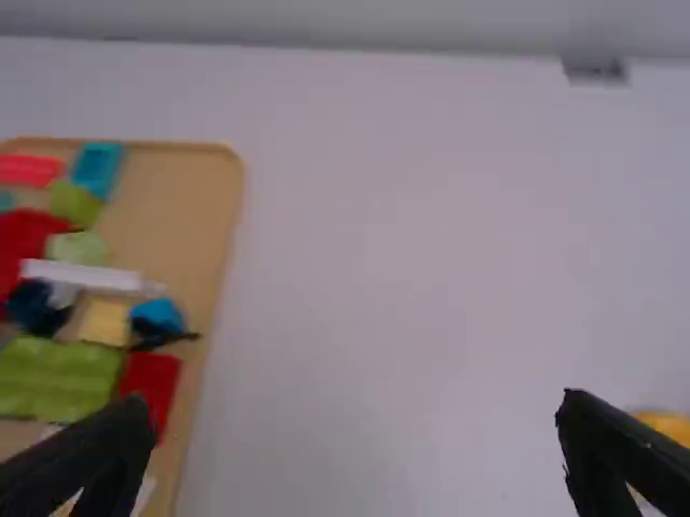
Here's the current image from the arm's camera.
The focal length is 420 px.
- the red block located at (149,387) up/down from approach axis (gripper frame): down 0.146 meters
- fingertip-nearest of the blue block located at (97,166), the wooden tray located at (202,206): the wooden tray
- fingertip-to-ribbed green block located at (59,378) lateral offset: left 0.221 meters
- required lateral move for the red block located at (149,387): left
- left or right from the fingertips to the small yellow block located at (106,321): left
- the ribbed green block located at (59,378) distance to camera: 0.312 meters
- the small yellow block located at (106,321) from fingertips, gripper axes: left 0.198 meters, down 0.116 meters, forward 0.208 meters
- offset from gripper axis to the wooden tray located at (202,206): left 0.143 meters, down 0.053 meters
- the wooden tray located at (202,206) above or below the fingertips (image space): above
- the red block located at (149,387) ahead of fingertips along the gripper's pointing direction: 0.167 meters
